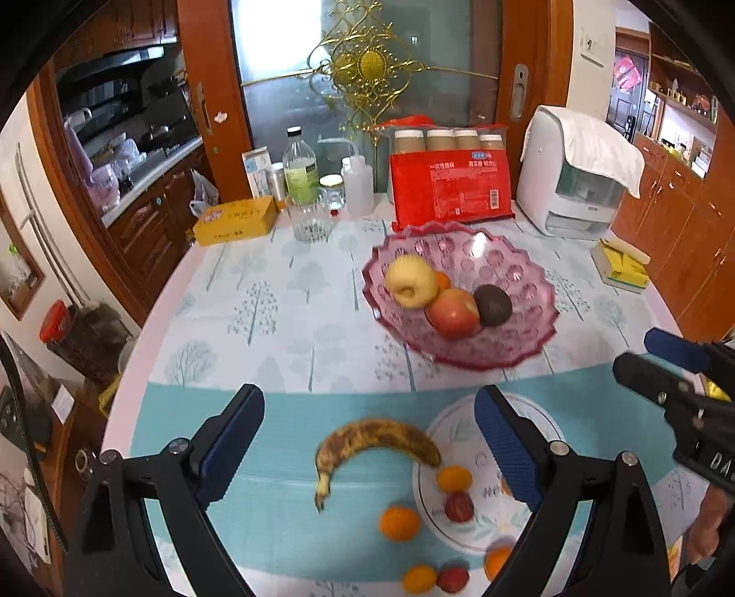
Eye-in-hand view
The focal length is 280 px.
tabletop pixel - <284, 321>
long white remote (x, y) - Not in view
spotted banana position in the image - <376, 442>
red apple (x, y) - <452, 312>
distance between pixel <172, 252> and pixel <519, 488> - 178.6 cm
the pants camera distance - No pants in view
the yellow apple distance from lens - 35.1 cm
